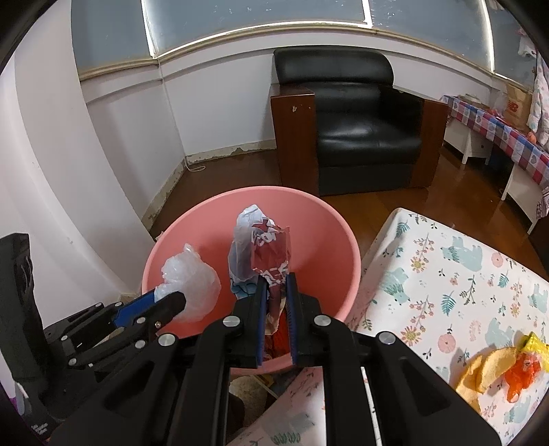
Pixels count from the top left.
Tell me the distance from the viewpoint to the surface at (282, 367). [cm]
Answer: 12.1 centimetres
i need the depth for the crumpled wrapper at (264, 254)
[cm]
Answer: 12.4 centimetres
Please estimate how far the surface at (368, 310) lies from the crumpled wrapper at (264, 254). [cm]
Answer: 11.9 centimetres
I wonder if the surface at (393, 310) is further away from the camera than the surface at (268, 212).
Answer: no
